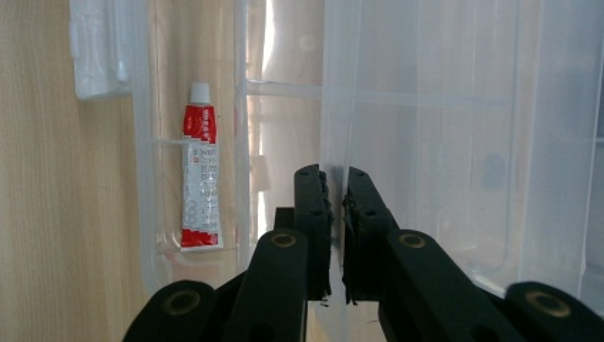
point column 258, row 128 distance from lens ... 9.4 inches.
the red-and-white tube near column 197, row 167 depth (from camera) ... 8.5 inches.
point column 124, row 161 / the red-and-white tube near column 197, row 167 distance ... 2.2 inches.
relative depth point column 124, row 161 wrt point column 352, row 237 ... 5.5 inches.
